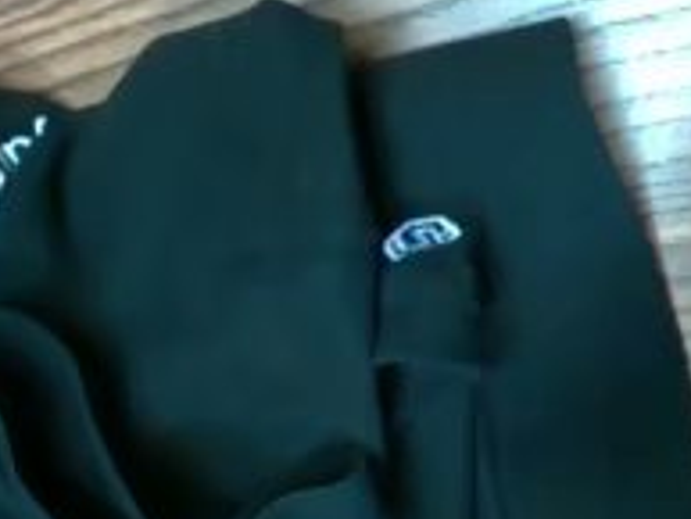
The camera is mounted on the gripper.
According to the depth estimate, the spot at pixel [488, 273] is twenty-nine centimetres from the camera.
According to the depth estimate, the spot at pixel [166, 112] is thirty-two centimetres from the camera.
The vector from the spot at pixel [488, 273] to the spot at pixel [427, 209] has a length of two centimetres.
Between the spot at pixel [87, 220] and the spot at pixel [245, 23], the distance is eight centimetres.
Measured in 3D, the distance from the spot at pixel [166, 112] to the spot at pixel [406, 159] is seven centimetres.
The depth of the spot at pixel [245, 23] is thirty centimetres.
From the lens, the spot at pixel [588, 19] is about twenty-nine centimetres away.
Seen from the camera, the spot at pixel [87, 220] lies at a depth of thirty-four centimetres.
